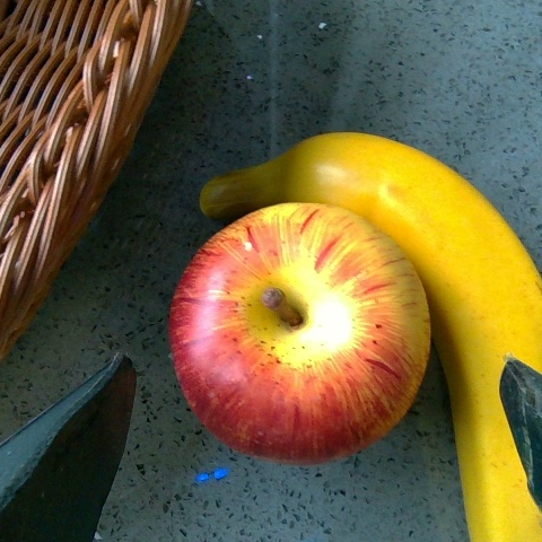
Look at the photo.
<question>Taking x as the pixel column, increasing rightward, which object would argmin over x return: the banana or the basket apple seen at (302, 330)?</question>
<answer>the basket apple</answer>
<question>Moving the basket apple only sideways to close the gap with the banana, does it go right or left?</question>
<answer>right</answer>
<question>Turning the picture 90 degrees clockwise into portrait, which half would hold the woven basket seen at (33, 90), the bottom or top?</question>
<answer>top</answer>
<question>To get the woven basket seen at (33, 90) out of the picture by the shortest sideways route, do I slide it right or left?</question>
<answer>left</answer>
